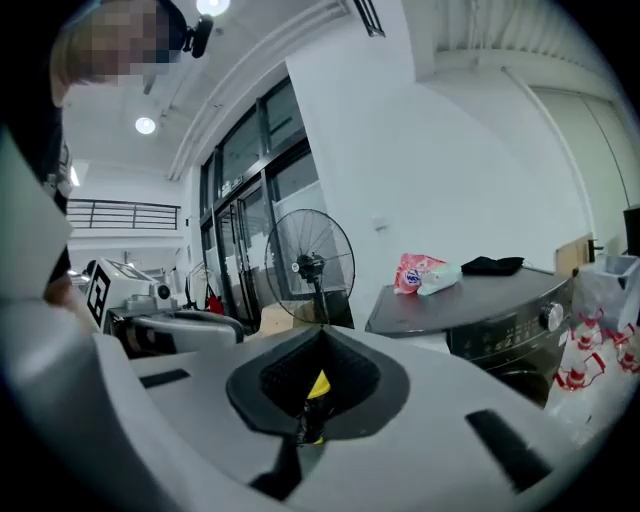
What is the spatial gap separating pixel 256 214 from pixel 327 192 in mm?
1480

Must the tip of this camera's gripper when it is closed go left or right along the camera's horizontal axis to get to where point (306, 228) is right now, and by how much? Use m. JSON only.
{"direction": "left", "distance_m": 0.129}

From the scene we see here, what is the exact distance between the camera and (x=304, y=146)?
1.802 m

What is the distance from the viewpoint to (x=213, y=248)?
113.85 inches

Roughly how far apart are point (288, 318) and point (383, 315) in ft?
3.684

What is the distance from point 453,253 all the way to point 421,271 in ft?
2.056

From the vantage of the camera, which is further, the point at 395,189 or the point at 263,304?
the point at 263,304

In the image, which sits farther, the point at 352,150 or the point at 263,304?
the point at 263,304

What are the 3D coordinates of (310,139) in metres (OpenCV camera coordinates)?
(-0.109, -1.153, 1.315)

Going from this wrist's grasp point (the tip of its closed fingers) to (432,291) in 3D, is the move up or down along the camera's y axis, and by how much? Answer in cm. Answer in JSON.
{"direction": "down", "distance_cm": 8.4}

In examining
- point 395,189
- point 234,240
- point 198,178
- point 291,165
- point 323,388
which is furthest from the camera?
point 198,178

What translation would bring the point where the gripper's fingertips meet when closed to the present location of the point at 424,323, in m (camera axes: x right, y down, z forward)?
(0.252, 0.114, 0.191)

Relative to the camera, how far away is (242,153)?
2603 millimetres

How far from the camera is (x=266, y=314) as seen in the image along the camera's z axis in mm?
1470

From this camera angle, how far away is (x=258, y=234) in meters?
2.203

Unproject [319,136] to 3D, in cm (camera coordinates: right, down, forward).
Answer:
(-1.7, -114.8, 126.6)

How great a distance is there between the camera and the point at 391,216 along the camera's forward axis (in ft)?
3.357

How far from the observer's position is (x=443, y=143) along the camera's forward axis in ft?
2.561

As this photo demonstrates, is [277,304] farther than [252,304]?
No

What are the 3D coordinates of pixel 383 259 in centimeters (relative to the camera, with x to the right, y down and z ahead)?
(45.9, 4.8, 106.3)

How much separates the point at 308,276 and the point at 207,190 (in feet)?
13.304

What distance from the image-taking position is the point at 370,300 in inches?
43.65

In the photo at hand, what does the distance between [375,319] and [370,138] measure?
1335 millimetres

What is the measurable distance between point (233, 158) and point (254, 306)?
3.166 m

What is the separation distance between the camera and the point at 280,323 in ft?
4.437

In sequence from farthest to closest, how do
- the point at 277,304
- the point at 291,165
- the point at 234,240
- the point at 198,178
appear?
the point at 198,178 > the point at 234,240 > the point at 291,165 > the point at 277,304

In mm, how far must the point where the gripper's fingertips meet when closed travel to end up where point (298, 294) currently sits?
1810
